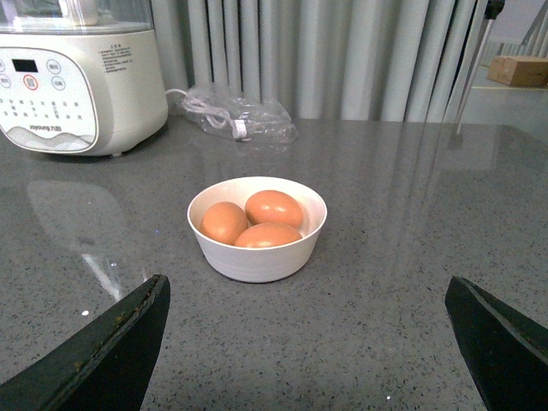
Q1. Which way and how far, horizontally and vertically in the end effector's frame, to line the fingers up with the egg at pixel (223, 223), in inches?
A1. 2.0 inches to the left, 3.3 inches down

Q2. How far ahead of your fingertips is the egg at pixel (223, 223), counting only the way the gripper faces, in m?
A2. 0.167 meters

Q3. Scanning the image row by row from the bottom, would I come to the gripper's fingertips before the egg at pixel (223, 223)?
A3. yes

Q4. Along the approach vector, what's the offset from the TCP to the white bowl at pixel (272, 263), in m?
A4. 0.130 meters

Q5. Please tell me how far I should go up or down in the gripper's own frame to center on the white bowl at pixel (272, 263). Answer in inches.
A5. 3.8 inches down

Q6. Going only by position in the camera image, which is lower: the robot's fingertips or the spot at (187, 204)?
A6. the robot's fingertips

